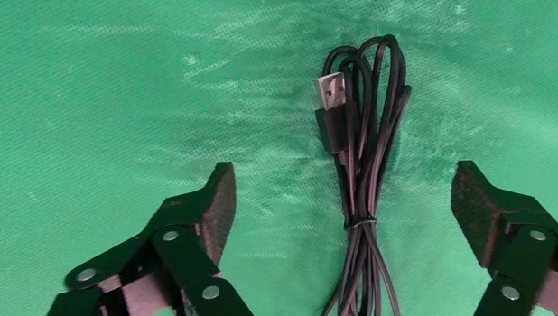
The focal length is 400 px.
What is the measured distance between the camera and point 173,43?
0.160 metres

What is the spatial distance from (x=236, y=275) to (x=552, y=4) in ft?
0.614

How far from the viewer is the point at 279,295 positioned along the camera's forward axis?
7.65 inches

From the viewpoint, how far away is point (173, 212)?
0.397ft

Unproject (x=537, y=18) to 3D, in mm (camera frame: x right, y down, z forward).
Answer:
(112, -61, 159)

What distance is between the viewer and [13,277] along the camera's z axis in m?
0.186

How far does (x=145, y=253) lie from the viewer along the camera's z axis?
10.9cm

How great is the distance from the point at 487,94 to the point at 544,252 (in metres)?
0.097

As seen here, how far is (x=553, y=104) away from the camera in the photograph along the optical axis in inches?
6.70

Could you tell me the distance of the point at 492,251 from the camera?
0.117 metres

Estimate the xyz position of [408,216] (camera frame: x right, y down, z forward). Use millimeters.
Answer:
(62, 28, 184)

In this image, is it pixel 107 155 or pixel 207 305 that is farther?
pixel 107 155

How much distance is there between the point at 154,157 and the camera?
0.172 metres

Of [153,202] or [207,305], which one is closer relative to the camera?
[207,305]

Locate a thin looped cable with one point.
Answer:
(365, 183)

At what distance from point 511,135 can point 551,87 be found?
2.8 centimetres

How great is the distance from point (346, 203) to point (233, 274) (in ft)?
0.209

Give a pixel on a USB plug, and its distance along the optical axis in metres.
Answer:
(331, 93), 0.164 metres
